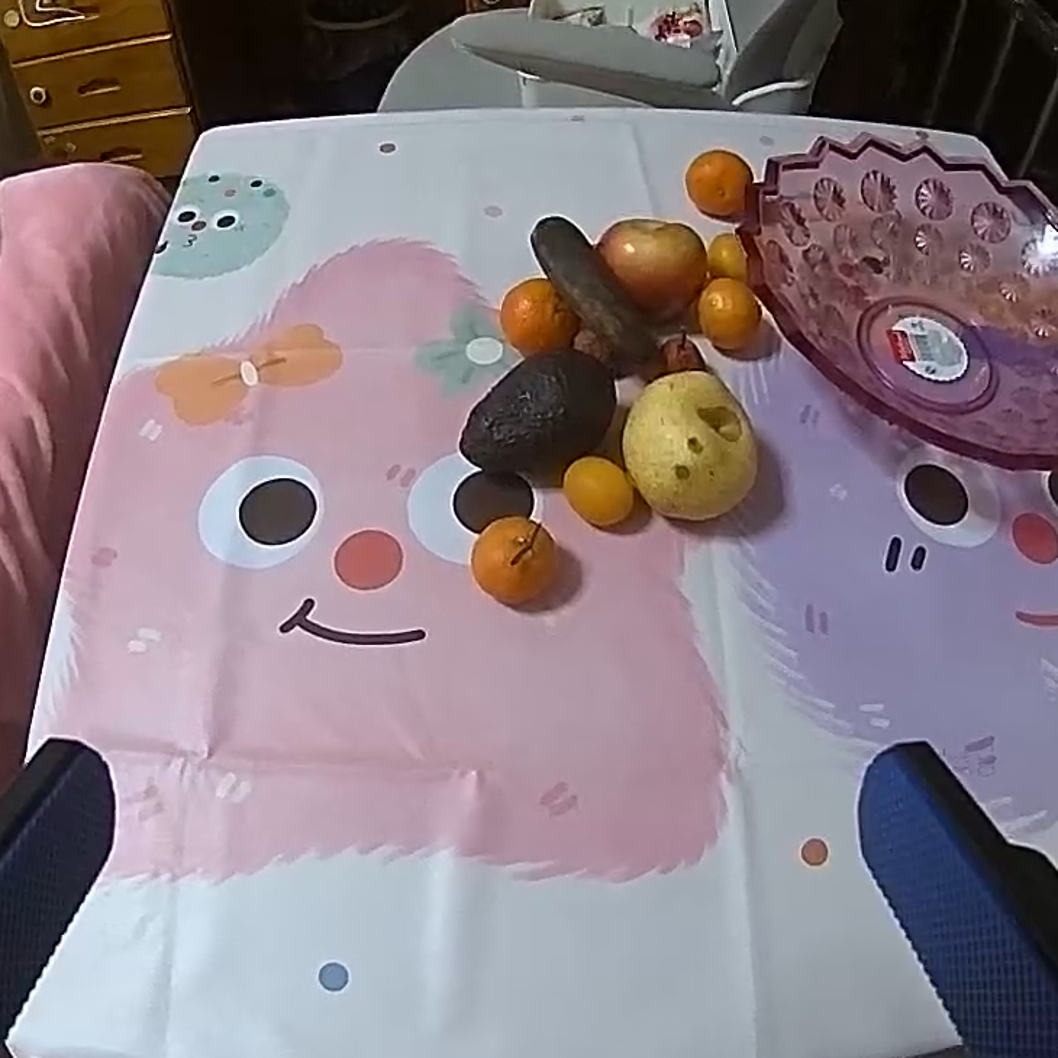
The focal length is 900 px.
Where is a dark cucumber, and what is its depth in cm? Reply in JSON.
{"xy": [599, 293], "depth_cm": 46.0}
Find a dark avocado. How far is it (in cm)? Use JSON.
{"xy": [535, 415], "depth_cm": 43.1}
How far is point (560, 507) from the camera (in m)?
0.456
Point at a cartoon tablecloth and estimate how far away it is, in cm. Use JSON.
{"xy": [481, 748], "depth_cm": 38.8}
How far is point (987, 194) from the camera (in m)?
0.517
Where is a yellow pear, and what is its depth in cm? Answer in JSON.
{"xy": [689, 447], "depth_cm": 40.5}
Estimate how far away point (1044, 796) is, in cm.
35.5
